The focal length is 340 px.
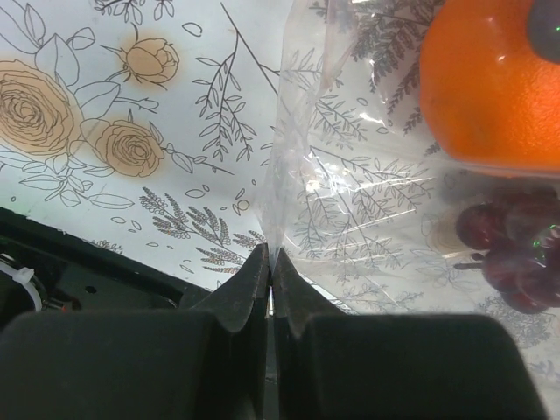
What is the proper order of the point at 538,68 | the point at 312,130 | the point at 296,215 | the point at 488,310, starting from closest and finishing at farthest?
the point at 538,68
the point at 312,130
the point at 296,215
the point at 488,310

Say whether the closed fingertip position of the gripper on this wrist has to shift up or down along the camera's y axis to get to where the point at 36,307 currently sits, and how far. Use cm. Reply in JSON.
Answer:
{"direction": "down", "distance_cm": 3.2}

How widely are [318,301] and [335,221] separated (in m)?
0.096

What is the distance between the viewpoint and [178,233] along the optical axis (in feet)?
0.582

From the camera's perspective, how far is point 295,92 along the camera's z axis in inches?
5.46

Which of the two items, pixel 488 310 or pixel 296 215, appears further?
pixel 488 310

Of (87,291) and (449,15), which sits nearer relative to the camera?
(449,15)

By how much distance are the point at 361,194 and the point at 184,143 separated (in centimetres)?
8.7

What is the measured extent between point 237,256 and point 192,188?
48 mm

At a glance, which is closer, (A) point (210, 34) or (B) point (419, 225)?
(A) point (210, 34)

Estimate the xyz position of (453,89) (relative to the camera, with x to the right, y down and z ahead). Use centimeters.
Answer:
(5.4, -3.7, 10.1)

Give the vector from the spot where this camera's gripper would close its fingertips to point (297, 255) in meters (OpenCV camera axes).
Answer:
(0.015, 0.005, 0.041)

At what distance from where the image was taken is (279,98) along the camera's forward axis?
0.140 meters

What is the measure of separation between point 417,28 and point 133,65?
0.355 ft

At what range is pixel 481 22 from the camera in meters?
0.089

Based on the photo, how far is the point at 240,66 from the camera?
0.132 m

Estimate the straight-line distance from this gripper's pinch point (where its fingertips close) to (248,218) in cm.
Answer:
3.1

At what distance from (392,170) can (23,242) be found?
0.621 feet

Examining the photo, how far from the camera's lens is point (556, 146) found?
0.306ft

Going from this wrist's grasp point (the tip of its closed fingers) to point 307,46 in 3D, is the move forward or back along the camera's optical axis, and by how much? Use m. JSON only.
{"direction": "back", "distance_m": 0.020}

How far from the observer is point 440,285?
21.0cm

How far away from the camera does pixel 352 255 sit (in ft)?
0.630

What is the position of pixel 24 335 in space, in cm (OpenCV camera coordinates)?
(-2.4, 1.2, 3.2)

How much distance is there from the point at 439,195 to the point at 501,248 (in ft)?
0.123

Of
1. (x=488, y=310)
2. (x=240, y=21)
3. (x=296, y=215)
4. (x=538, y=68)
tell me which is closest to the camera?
(x=538, y=68)

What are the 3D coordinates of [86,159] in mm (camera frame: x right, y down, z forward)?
(-83, -24, 151)

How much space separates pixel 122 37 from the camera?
0.124 meters
